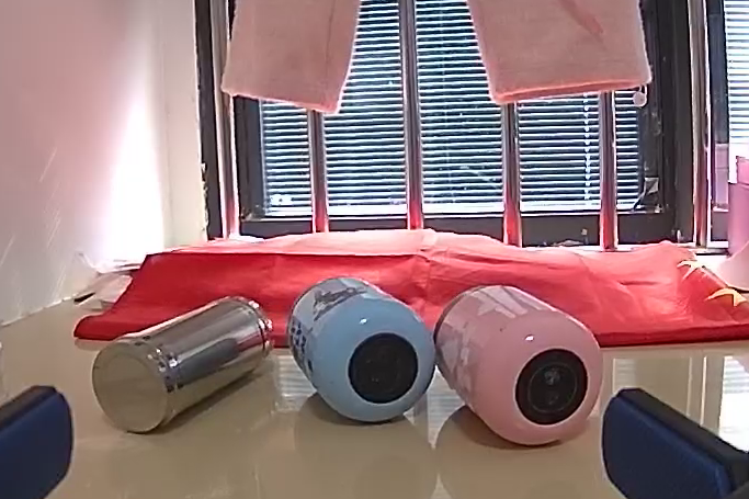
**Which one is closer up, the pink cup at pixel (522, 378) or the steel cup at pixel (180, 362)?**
The pink cup

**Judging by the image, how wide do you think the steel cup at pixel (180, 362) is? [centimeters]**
5.9 cm

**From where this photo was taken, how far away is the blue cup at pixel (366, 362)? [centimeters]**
50.7 cm

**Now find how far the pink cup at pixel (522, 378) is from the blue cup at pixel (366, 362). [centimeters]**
10.5 cm

